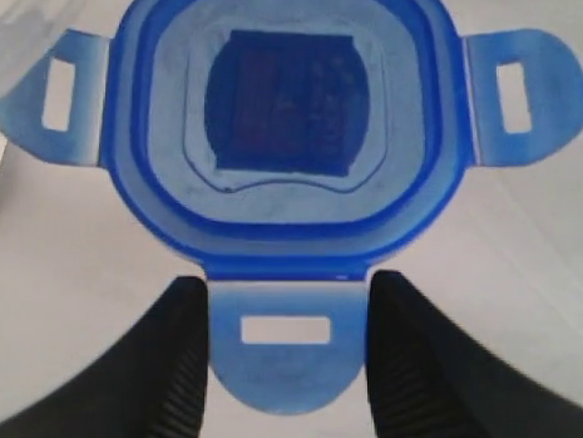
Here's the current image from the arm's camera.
**Question:** In the actual world, the spot at <3, 172> is how far from the spot at <157, 360>? Use a full sentence.
**Answer:** The direct distance between the spot at <3, 172> and the spot at <157, 360> works out to 19.1 inches.

**Question:** Checking: how far is the spot at <3, 172> from my camera right now? Use a full sentence.
**Answer:** Seen from the camera, the spot at <3, 172> lies at a depth of 20.1 inches.

**Question:** Find the distance between the spot at <38, 186> and the spot at <45, 193>. Use a full sentence.
**Answer:** A string stretched from the spot at <38, 186> to the spot at <45, 193> would measure 0.3 inches.

**Question:** Depth of the spot at <136, 352> from the viewer? Use a full sentence.
**Answer:** The spot at <136, 352> lies at roughly 3.4 inches from the camera.

**Question:** Which is nearer in depth, the spot at <528, 319> or the spot at <157, 360>? Use a full sentence.
**Answer:** Checking the spot at <528, 319> against the spot at <157, 360>, the one with less depth is the spot at <157, 360>.

**Question:** What's the distance between the spot at <136, 352> and the spot at <528, 319>? Use a full sentence.
**Answer:** In the real scene, the spot at <136, 352> and the spot at <528, 319> are separated by 18.5 inches, point to point.

